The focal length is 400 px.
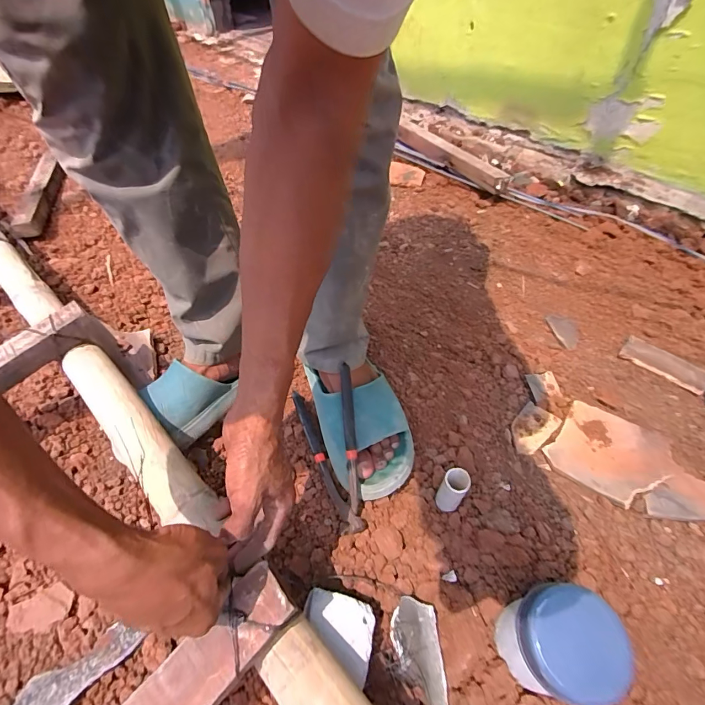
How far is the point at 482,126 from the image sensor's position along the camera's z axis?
125.9cm

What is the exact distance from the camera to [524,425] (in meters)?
0.642

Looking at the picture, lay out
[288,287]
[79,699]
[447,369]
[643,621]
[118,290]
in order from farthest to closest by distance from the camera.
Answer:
[118,290] > [447,369] > [643,621] > [79,699] > [288,287]

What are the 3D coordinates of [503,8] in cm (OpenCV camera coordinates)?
(38.8, -88.4, 103.0)

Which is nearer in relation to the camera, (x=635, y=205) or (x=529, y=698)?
(x=529, y=698)

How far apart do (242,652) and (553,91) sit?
1357 millimetres

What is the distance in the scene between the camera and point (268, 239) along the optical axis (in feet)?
0.985

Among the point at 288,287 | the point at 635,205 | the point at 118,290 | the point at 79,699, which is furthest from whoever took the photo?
the point at 635,205

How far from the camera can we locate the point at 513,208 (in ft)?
3.527

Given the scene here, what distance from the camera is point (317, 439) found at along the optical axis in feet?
1.970

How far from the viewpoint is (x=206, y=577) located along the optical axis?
0.940ft

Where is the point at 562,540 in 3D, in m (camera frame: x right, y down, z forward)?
(0.283, 0.253, 0.539)

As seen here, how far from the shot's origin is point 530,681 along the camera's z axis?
42.8 centimetres

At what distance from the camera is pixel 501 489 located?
1.897 ft

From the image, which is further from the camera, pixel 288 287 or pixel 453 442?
pixel 453 442

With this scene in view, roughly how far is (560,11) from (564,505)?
113.0 centimetres

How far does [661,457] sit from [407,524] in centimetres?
40.1

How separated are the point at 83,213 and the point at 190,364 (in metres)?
0.673

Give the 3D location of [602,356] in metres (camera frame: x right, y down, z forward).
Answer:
(0.455, 0.007, 0.731)

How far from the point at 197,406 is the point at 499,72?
1.208m

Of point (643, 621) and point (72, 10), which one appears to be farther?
point (643, 621)

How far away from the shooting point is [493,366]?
718 millimetres

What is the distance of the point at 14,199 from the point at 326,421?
1035 mm
